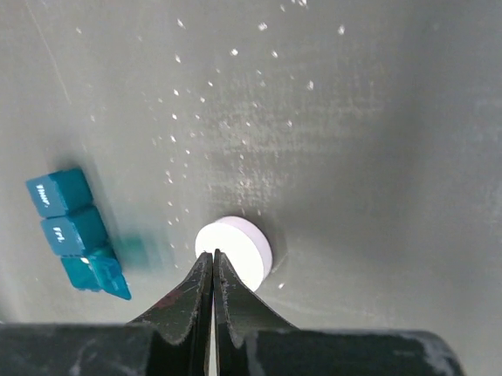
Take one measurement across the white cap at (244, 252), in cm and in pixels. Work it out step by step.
Physical size ≈ 3.8 cm
Opposite edges: (204, 227), (270, 268)
Size in the image = √((270 − 204)² + (268 − 227)²) = 78 px
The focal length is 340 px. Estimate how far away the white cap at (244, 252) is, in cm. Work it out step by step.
Depth = focal length × physical size / size in the image = 340 × 3.8 / 78 = 16.6 cm
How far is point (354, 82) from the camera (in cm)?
12.2
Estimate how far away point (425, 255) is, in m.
0.130
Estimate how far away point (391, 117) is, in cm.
12.0
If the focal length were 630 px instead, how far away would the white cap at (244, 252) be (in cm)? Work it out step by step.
Depth = focal length × physical size / size in the image = 630 × 3.8 / 78 = 30.7 cm
